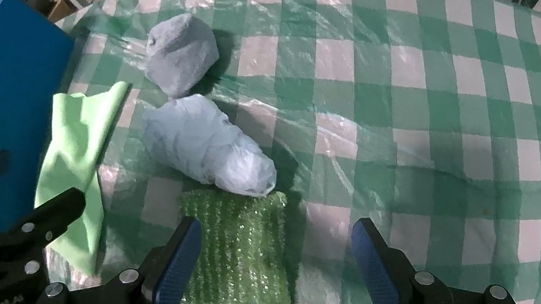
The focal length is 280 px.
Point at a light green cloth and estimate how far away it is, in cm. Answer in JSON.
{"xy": [82, 121], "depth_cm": 19.6}
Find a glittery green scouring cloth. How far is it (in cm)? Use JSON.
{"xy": [236, 301], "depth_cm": 15.0}
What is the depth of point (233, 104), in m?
0.200
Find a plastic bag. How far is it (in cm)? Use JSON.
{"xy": [189, 135], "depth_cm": 15.3}
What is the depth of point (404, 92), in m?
0.187
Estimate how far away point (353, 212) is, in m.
0.174
